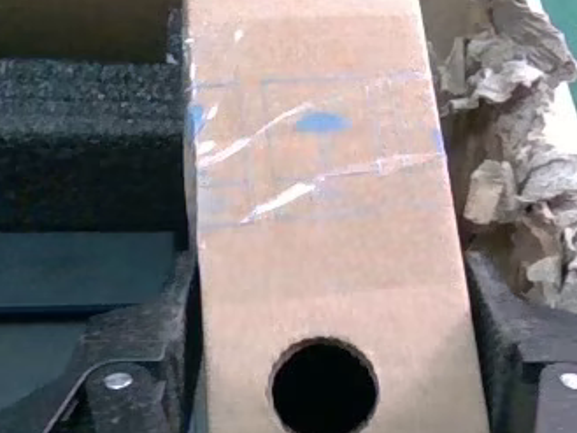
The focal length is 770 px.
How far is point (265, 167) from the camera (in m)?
0.14
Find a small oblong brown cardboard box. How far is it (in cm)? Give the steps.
Position in the image: (321, 279)
Endpoints: (199, 302), (469, 300)
Size in pixels = √((469 - 199)² + (302 - 300)²) = 270 px
True size ≈ 4.9 cm
Depth = focal length · true size / size in pixels = 770 · 4.9 / 270 = 14.0 cm
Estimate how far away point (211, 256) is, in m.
0.14
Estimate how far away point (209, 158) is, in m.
0.14
